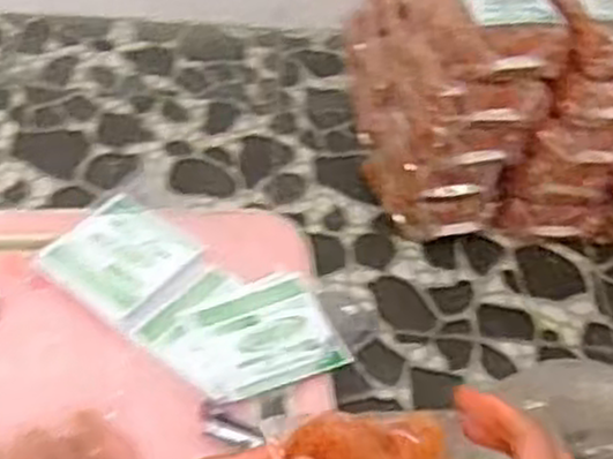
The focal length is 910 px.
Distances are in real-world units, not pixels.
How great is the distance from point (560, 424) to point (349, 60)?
66.5 cm

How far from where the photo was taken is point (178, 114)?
121.8 centimetres

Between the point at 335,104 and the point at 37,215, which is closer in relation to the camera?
the point at 37,215

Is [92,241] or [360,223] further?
[360,223]

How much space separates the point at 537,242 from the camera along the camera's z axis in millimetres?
1107

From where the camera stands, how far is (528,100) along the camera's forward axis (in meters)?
0.98

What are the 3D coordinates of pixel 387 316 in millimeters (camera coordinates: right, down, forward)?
(91, 99, 1034)

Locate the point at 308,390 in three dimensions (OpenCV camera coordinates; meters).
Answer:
(0.001, 0.114, 0.640)

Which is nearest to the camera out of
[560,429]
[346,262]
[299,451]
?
[299,451]

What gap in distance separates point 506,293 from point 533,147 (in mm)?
169

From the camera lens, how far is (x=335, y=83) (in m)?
1.32

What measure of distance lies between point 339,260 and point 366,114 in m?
0.22

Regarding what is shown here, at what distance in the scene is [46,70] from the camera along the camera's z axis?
1250 mm

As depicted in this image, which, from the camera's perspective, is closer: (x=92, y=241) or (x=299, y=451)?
(x=299, y=451)

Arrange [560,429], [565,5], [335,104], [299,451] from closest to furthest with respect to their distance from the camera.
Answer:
[299,451] → [560,429] → [565,5] → [335,104]

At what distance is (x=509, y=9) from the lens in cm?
94.8

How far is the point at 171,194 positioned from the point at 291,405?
1.719 ft

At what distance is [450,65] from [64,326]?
510 millimetres

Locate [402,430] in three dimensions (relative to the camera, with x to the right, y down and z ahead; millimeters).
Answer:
(39, 83, 376)

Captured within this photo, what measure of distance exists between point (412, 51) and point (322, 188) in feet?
0.70

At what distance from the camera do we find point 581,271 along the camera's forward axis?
1.07m

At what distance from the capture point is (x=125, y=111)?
1213 mm

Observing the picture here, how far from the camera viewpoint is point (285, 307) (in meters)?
0.68
